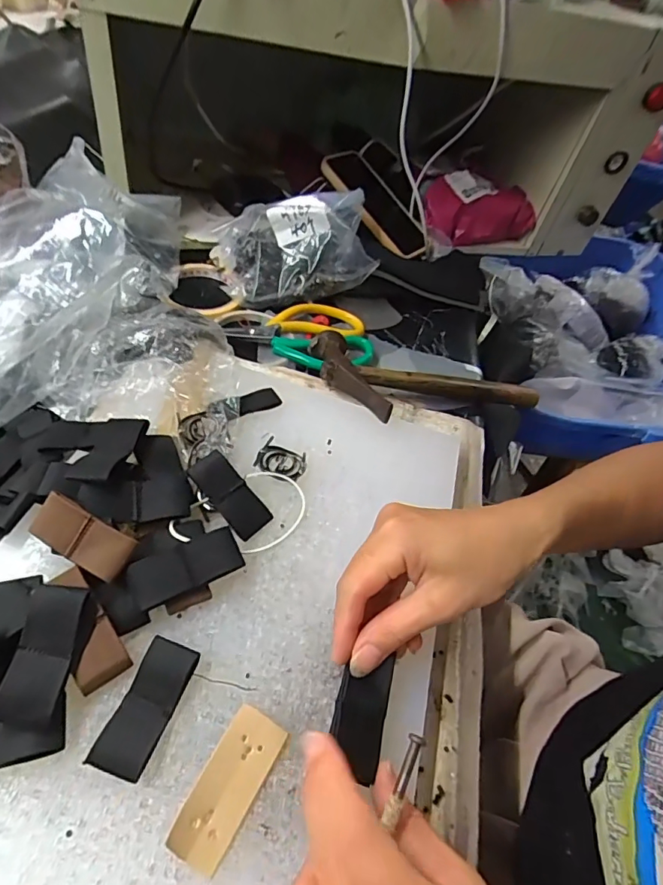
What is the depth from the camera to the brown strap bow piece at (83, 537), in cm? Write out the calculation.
Edges: (37, 512), (125, 565)
Physical size across the view ≈ 5.6 cm
Size in the image = √((125 - 37)² + (565 - 512)²) = 103 px
Focal length ≈ 490 px
Depth = focal length × physical size / size in the image = 490 × 5.6 / 103 = 26.6 cm
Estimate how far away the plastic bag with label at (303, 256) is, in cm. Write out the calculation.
Edges: (210, 257), (359, 227)
Physical size across the view ≈ 16.8 cm
Size in the image = √((359 - 210)² + (257 - 227)²) = 152 px
Depth = focal length × physical size / size in the image = 490 × 16.8 / 152 = 54.2 cm
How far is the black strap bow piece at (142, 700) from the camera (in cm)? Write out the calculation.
Edges: (178, 644), (109, 774)
Physical size across the view ≈ 7.3 cm
Size in the image = √((178 - 109)² + (774 - 644)²) = 147 px
Depth = focal length × physical size / size in the image = 490 × 7.3 / 147 = 24.3 cm
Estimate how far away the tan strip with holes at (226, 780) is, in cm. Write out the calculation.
Edges: (268, 717), (186, 864)
Physical size across the view ≈ 7.8 cm
Size in the image = √((268 - 186)² + (864 - 717)²) = 168 px
Depth = focal length × physical size / size in the image = 490 × 7.8 / 168 = 22.8 cm
